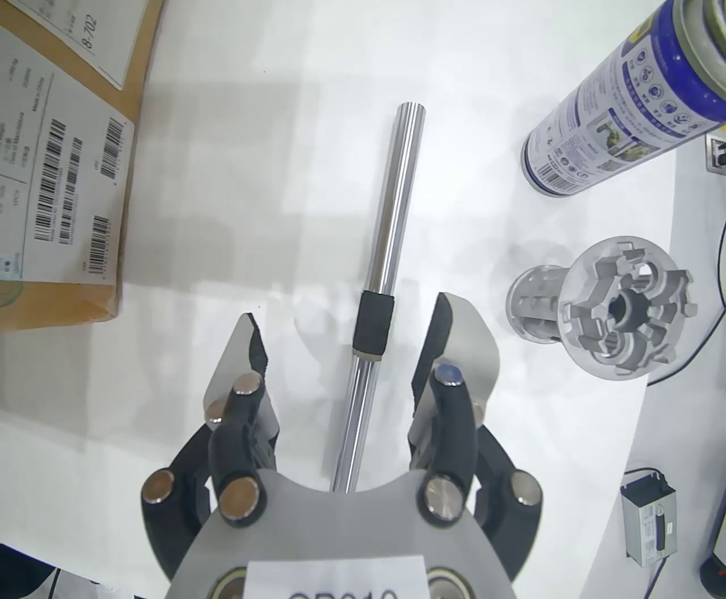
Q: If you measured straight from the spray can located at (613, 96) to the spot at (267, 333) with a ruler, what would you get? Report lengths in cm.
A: ~20.1 cm
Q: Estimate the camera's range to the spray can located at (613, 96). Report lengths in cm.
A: Looks like 9.1 cm.
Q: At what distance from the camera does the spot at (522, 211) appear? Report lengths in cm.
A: Depth: 15.8 cm.
